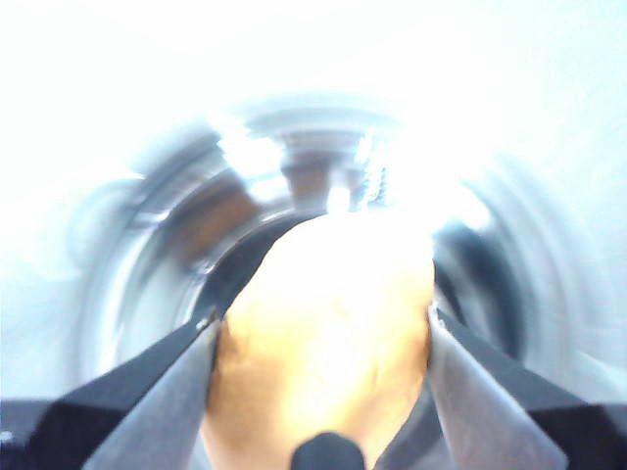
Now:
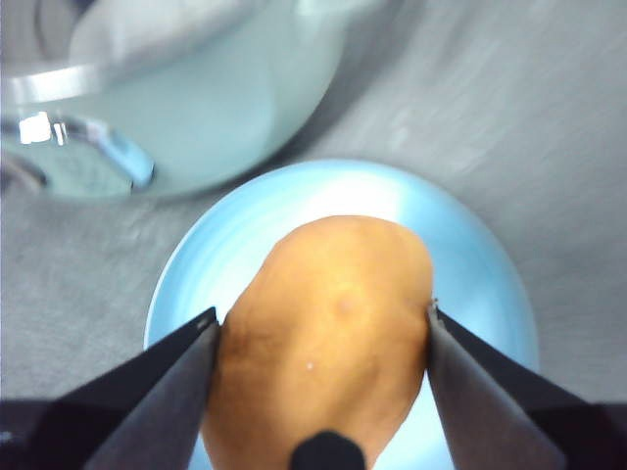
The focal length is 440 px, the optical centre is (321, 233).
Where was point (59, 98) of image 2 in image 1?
out of view
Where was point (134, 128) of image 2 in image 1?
out of view
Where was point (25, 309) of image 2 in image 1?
out of view
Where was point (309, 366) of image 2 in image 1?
moved
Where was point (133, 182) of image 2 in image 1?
out of view
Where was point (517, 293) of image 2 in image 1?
out of view
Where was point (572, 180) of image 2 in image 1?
out of view
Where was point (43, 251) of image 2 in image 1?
out of view
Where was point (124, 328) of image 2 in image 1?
out of view
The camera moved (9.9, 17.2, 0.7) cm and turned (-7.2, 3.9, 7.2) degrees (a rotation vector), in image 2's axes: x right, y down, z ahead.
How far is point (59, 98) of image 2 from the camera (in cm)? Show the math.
Same point in image 1: out of view, so can't triangulate
Estimated depth ≈ 16.2 cm
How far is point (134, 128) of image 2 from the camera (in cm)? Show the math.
Same point in image 1: out of view, so can't triangulate
Estimated depth ≈ 18.6 cm
